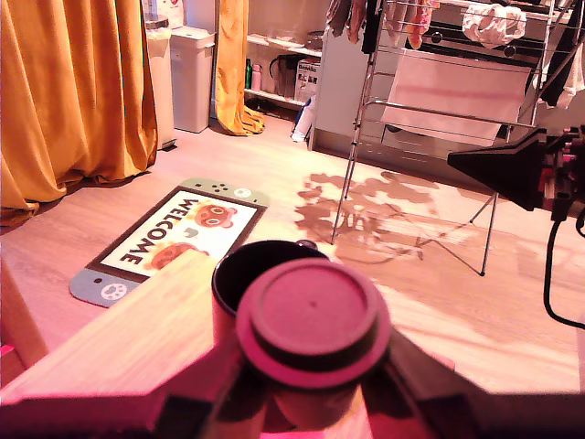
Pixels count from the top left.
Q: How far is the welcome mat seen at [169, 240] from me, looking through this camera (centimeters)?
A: 163.4 cm
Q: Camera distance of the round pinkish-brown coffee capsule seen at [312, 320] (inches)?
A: 3.4 in
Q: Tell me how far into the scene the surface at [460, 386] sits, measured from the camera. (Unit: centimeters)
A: 7.7 cm
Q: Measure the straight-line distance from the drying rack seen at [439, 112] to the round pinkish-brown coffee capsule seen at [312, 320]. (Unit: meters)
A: 1.627 m
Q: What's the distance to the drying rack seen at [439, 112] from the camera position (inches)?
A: 61.4 in
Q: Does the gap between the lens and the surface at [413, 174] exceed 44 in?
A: Yes
